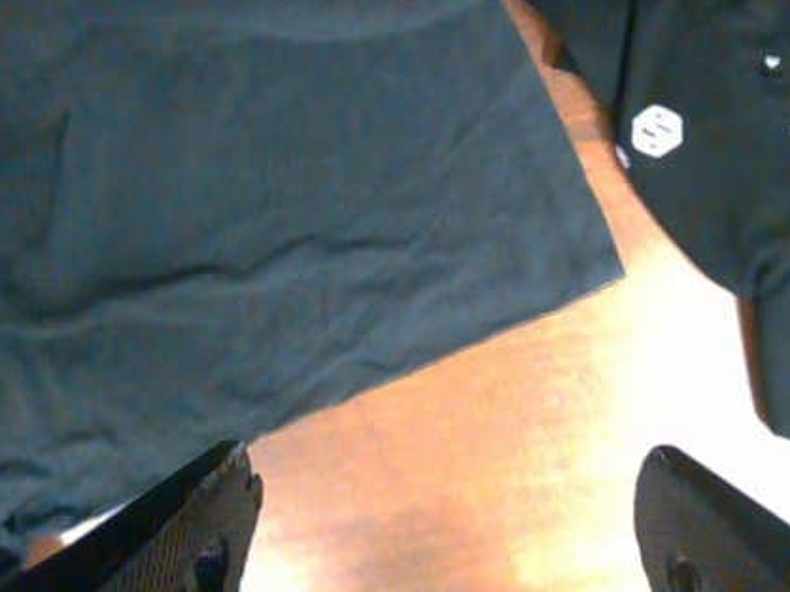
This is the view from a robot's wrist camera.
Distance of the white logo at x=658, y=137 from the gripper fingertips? 253 mm, roughly.
